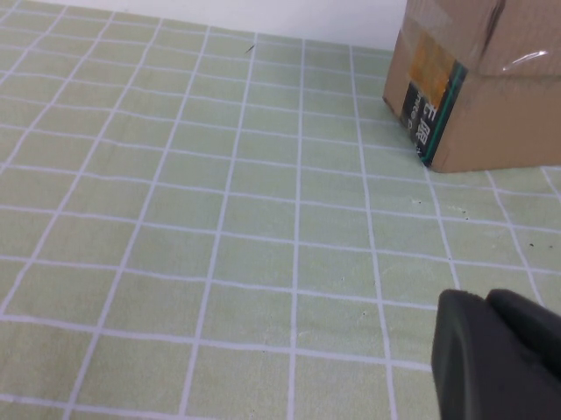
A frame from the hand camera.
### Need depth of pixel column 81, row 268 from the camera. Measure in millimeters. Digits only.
290

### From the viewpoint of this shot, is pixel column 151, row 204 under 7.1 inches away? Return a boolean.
False

